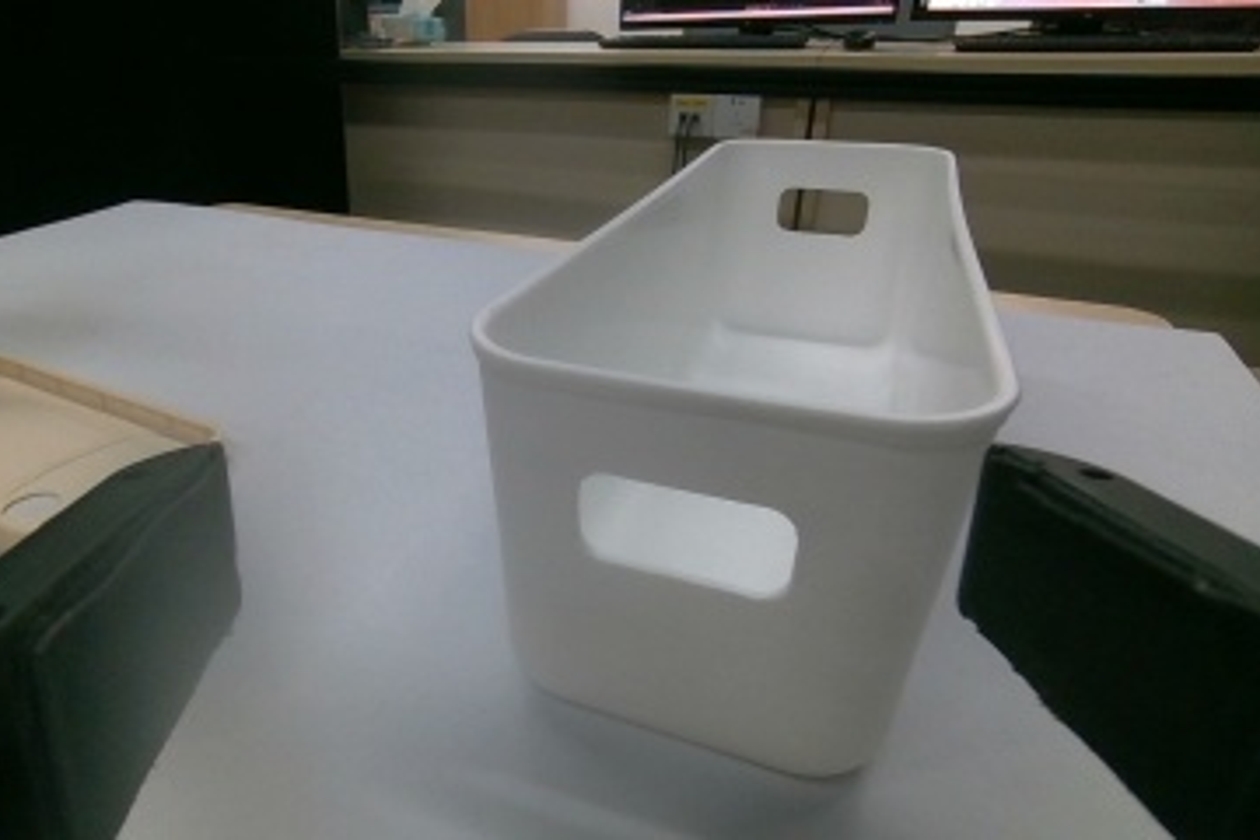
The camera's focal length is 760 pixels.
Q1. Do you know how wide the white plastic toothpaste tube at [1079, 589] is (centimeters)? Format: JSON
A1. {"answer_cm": null}

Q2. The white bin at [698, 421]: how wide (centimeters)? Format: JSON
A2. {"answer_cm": 9.1}

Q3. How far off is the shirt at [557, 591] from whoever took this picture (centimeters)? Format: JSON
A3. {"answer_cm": null}

